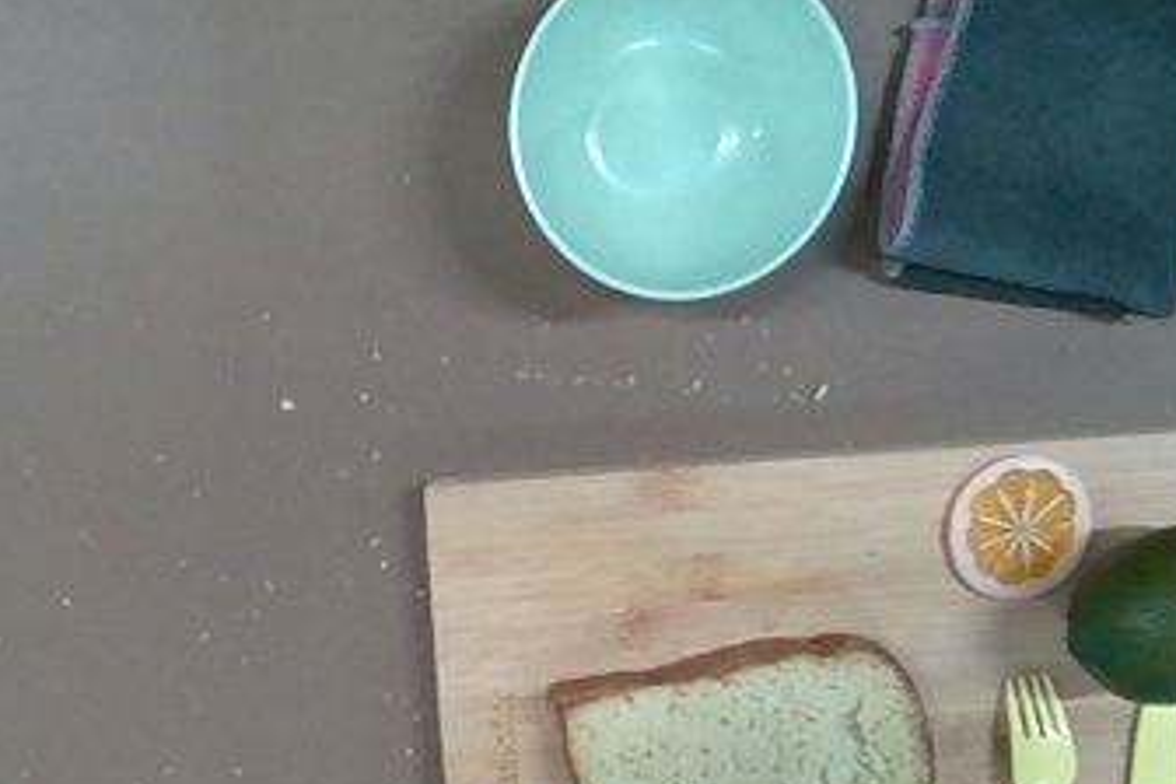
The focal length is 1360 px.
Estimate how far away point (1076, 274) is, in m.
0.51
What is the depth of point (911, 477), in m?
0.54
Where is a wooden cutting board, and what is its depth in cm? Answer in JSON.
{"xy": [579, 572], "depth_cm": 54.4}
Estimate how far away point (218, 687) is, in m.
0.57
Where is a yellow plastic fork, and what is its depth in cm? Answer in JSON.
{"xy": [1048, 764], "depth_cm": 54.7}
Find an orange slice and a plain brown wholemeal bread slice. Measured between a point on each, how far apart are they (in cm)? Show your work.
Orange slice: at (1023, 519), depth ≈ 53.3 cm
Plain brown wholemeal bread slice: at (757, 771), depth ≈ 54.4 cm
Gap in the image plane ≈ 14.4 cm
Depth gap = 54.4 − 53.3 = 1.1 cm
Distance = √(gap in the image plane² + depth gap²) = √(14.4² + 1.1²) = 14.4 cm
